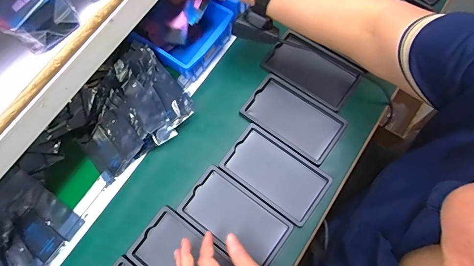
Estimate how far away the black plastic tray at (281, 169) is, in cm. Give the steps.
Opposite edges: (234, 144), (317, 204)
Real span: about 16.5 cm
Span in the image = sqrt((317 - 234)^2 + (204 - 144)^2) = 102 px
Focal length: about 310 px
Depth = focal length * real span / span in the image = 310 * 16.5 / 102 = 50.1 cm
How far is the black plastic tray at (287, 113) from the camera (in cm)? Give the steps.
Opposite edges: (255, 90), (334, 144)
Real span: about 16.1 cm
Span in the image = sqrt((334 - 255)^2 + (144 - 90)^2) = 96 px
Depth = focal length * real span / span in the image = 310 * 16.1 / 96 = 52.0 cm
